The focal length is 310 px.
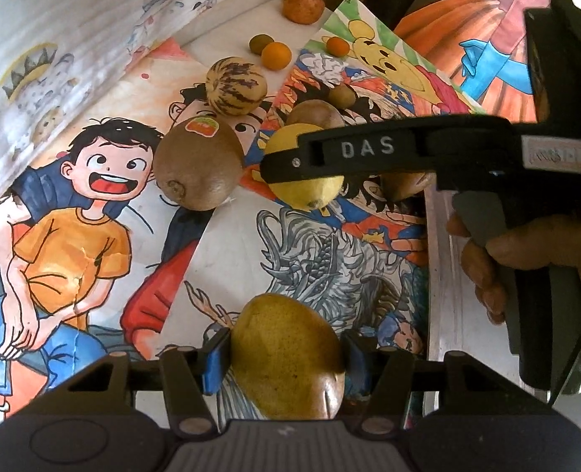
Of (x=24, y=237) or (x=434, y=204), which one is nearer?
(x=24, y=237)

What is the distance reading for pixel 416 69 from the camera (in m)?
0.48

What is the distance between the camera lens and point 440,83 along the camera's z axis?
1.629 ft

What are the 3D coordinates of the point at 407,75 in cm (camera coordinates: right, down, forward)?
(19.7, -27.6, 45.4)

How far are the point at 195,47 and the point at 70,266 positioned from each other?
0.27 m

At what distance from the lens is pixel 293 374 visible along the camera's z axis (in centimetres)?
11.5

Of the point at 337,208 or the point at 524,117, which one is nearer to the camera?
the point at 337,208

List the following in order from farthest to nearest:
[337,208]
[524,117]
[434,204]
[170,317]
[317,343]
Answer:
[524,117] → [434,204] → [337,208] → [170,317] → [317,343]

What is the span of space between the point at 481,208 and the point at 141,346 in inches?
7.30

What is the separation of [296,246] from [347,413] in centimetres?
11.1

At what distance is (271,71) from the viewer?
309 mm

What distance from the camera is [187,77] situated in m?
0.26

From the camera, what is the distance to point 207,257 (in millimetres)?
178

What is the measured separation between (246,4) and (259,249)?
384 millimetres

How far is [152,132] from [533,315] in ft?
0.89

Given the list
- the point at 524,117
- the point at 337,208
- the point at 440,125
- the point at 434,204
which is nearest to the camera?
the point at 440,125

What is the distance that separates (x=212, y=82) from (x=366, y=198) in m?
0.16

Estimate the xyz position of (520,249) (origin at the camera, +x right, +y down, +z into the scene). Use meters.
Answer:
(0.098, 0.004, 0.105)

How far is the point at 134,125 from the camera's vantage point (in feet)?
0.69

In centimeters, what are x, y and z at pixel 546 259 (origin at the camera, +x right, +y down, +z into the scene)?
(10.8, 0.7, 9.8)

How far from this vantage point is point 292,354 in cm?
11.8

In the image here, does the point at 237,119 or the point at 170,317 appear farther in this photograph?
the point at 237,119

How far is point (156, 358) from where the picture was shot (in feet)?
0.47
